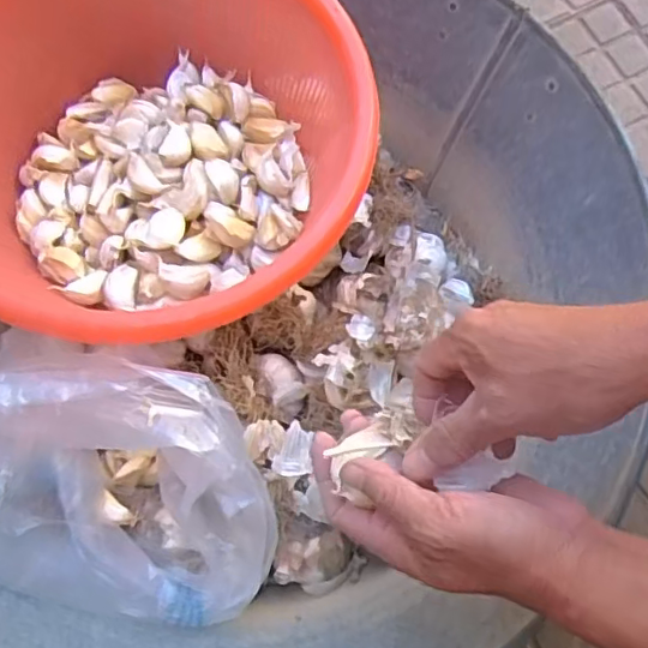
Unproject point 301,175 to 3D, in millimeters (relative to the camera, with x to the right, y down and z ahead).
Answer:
(-19, -127, 595)

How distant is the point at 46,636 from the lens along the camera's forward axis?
457mm

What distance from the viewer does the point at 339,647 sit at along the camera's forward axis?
0.47 metres

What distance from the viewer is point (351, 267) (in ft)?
2.10

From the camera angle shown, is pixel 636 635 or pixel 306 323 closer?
pixel 636 635

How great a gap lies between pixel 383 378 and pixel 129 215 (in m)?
0.26

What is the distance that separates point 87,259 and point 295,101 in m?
0.24

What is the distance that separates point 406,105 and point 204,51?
0.627 feet

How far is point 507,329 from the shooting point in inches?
13.46

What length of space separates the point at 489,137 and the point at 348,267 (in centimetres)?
16.9

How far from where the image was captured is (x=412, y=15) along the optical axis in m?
0.60

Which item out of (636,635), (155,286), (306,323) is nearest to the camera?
(636,635)

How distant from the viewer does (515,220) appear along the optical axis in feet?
2.00

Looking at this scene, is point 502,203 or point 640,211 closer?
point 640,211

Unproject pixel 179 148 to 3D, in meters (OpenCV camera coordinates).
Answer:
(-0.122, -0.149, 0.588)

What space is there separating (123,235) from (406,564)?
369mm

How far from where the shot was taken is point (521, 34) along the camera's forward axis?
540 millimetres

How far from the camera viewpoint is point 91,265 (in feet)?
1.91

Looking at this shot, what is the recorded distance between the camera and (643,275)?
477mm

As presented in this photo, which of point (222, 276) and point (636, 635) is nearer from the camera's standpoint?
point (636, 635)

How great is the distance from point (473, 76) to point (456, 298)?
192 mm

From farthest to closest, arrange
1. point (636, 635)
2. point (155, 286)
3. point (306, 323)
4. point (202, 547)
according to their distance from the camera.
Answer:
point (306, 323), point (155, 286), point (202, 547), point (636, 635)

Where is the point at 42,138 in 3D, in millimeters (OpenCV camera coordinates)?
(-246, -162, 608)
